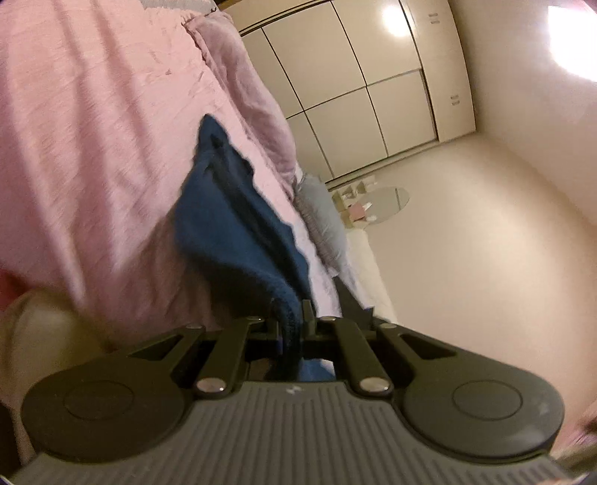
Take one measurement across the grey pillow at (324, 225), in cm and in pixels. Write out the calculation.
Actual span ≈ 39.7 cm
Edges: (302, 179), (343, 262)
Span in pixels = √((343 − 302)² + (262 − 179)²) = 93 px
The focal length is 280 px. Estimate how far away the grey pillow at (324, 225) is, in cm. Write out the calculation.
Depth = focal length × actual span ÷ span in pixels = 280 × 39.7 ÷ 93 = 119.5 cm
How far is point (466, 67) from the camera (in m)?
2.01
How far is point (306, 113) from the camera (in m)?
2.36
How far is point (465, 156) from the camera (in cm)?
233.5
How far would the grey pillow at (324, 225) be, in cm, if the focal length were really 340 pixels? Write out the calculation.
Depth = focal length × actual span ÷ span in pixels = 340 × 39.7 ÷ 93 = 145.1 cm
